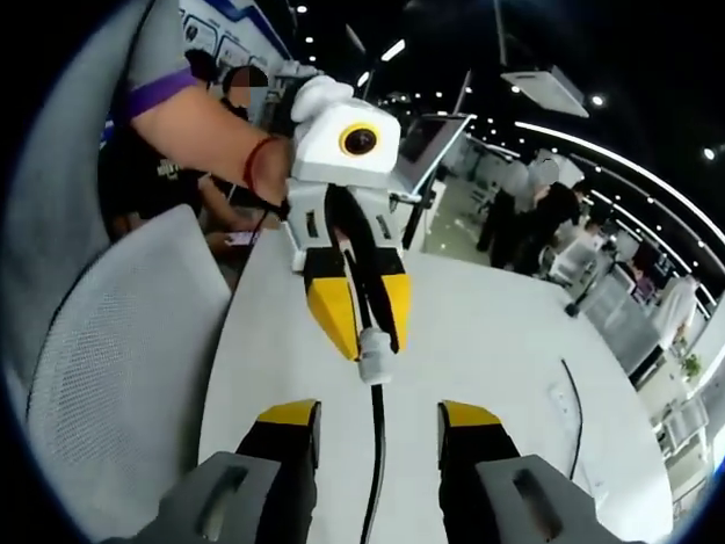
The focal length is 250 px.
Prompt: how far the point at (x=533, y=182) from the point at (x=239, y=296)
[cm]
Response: 306.1

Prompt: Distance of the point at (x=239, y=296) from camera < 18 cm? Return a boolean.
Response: False

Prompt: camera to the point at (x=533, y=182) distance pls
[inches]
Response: 87.6

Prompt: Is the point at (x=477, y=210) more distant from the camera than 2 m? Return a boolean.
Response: True

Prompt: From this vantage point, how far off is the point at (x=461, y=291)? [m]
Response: 0.555

